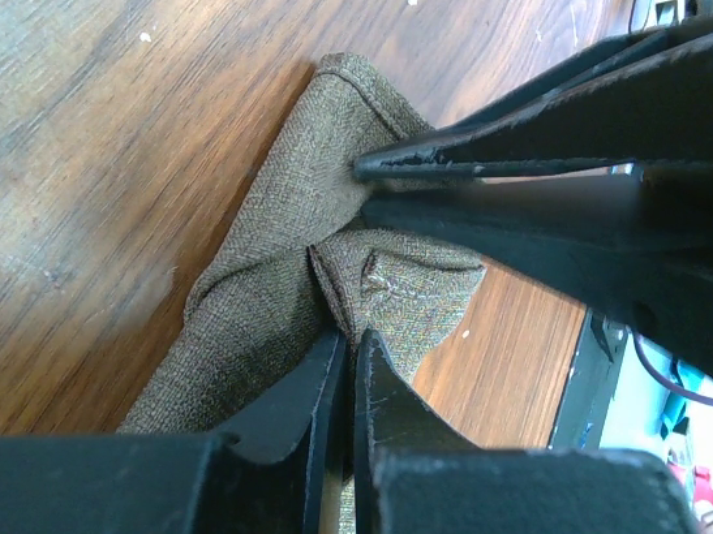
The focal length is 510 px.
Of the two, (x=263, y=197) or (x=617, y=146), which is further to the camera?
(x=263, y=197)

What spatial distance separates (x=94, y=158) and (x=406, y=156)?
68 millimetres

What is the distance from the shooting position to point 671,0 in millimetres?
519

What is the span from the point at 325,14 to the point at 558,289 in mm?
102

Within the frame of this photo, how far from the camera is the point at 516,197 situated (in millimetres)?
117

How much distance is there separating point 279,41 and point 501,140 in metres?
0.068

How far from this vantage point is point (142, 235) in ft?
0.366

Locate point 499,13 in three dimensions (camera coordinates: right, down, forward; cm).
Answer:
(6.6, -11.7, 22.8)

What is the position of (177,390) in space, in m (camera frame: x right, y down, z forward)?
(-0.039, 0.027, 0.114)

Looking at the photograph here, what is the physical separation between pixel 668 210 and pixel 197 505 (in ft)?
0.310

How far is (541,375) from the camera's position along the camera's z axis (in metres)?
0.318

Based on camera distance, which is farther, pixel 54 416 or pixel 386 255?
pixel 386 255

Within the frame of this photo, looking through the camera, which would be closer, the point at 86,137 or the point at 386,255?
the point at 86,137

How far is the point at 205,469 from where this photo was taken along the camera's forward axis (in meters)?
0.034

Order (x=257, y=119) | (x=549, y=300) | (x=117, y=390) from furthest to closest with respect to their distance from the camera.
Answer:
(x=549, y=300) > (x=257, y=119) > (x=117, y=390)

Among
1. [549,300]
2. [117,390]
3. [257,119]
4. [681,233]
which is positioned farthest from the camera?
[549,300]

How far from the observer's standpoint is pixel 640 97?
0.257ft

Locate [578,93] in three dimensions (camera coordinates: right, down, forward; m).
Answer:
(0.040, -0.031, 0.088)

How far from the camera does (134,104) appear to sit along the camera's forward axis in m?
0.107

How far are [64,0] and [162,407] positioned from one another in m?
0.083

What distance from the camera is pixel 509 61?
0.787 feet

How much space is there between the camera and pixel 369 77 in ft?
0.464

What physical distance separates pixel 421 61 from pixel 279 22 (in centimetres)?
6.9
